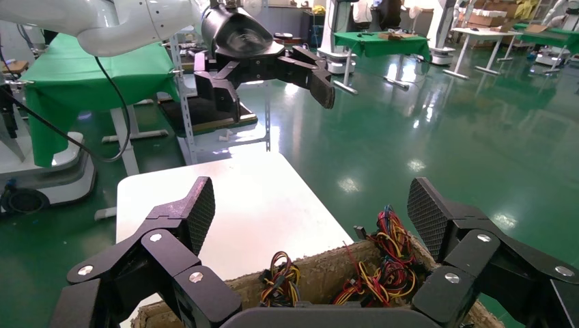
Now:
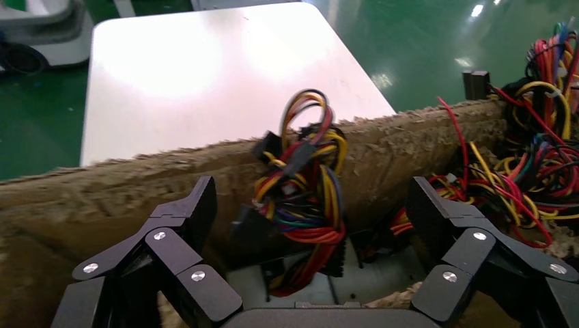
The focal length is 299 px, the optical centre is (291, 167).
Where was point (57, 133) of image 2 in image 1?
[49, 267]
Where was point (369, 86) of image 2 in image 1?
[324, 213]
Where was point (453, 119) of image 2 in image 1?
[349, 252]
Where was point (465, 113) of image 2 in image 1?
[355, 247]
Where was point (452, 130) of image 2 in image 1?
[351, 256]
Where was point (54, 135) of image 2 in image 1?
[45, 269]
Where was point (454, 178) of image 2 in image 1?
[354, 281]
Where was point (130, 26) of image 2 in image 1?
[143, 180]
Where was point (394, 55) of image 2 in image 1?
[349, 171]
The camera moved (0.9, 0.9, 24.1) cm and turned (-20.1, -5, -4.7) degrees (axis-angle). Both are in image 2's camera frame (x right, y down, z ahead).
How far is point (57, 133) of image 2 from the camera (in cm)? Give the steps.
In image 1: (49, 267)
Lens distortion: small
With the camera's turn undone = (49, 267) rotated by (20.1, 5, 4.7) degrees = (95, 139)
Parallax in x = 95 − 57 = 38 px
Pixels from centre = 95 − 291 = -196 px
Depth = (focal length × move right − pixels from centre × move ahead) / parallax = (299 × 0.9 − (-196) × 24.1) / 38 = (269.1 − (-4723.6)) / 38 = 4992.7 / 38 = 131.4 cm
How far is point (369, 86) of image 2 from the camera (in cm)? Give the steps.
In image 1: (324, 213)
Lens distortion: small
With the camera's turn undone = (324, 213) rotated by (20.1, 5, 4.7) degrees = (352, 111)
Parallax in y = 111 − 86 = 25 px
Pixels from centre = 111 − 167 = -56 px
Depth = (focal length × move down − pixels from centre × move ahead) / parallax = (299 × 0.9 − (-56) × 24.1) / 25 = (269.1 − (-1349.6)) / 25 = 1618.7 / 25 = 64.7 cm
